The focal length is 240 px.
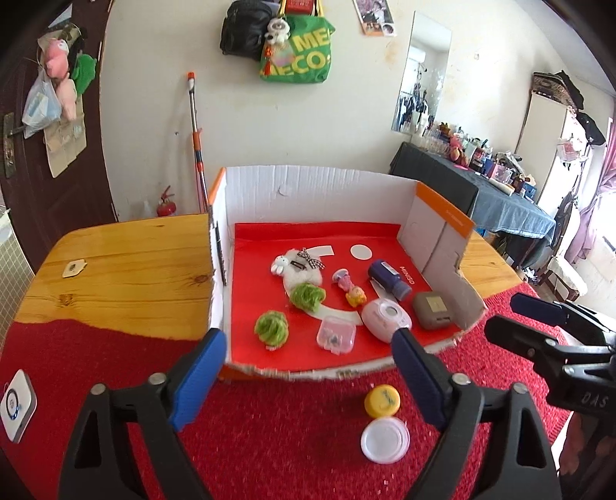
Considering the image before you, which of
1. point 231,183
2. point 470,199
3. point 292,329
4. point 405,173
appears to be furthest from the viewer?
point 405,173

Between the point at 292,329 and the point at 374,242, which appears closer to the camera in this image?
the point at 292,329

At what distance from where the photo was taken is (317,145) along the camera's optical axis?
1.172 metres

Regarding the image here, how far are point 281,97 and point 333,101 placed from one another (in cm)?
27.4

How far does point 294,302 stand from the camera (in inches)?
9.26

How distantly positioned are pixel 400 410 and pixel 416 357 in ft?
0.437

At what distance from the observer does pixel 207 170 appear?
1.147 metres

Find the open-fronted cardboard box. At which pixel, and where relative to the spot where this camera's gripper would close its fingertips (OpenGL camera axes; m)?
[308, 181], offset (0.001, 0.146, -0.162)

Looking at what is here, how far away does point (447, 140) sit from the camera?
3.624 ft

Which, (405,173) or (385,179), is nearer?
(385,179)

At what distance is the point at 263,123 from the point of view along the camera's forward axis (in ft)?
3.420

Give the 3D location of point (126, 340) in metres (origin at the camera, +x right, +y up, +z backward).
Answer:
(-0.187, -0.076, -0.181)

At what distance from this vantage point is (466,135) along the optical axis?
1.140m

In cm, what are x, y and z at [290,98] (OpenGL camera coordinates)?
(-8.9, 85.4, -97.6)

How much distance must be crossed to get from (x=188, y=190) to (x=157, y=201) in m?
0.228

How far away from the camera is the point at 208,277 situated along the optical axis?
0.889 ft

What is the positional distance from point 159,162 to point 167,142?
0.132m

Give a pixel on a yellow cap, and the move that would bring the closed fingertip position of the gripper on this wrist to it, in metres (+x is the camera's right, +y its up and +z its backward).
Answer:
(382, 401), offset (0.063, -0.078, -0.038)

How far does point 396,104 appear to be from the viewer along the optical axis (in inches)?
41.93
